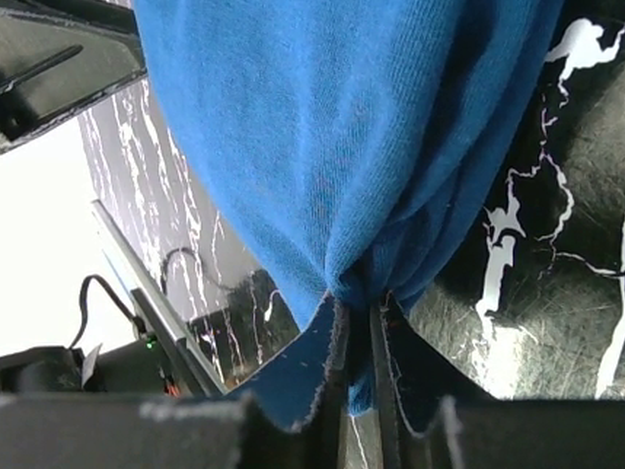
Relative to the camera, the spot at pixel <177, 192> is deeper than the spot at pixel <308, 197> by 0.259 m.
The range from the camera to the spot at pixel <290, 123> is 0.141 m.
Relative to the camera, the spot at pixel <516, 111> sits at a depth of 0.116 m.
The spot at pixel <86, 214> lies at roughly 0.801 m from the camera.
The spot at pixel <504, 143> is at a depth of 0.122 m.
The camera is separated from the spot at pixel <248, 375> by 0.090 m.
